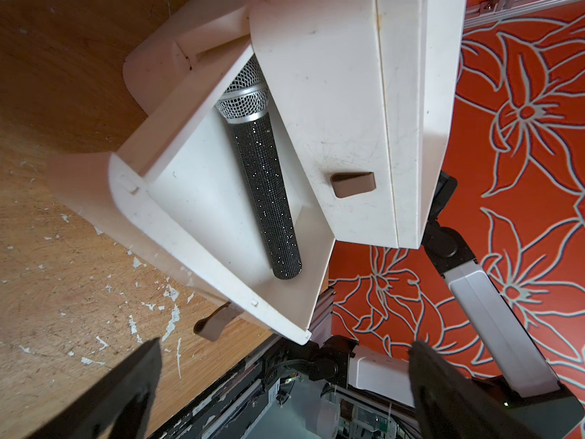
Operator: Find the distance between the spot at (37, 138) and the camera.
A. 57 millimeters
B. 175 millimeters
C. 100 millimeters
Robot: B
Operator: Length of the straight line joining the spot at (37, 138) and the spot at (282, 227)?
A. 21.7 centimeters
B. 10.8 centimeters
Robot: A
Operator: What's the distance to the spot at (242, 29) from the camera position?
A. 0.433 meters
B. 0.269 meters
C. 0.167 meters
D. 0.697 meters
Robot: C
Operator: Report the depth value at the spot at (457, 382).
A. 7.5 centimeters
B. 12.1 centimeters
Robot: A
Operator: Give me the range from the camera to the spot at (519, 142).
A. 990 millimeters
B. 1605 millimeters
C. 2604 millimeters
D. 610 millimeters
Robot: D
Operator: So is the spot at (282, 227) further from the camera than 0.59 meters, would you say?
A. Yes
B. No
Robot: B
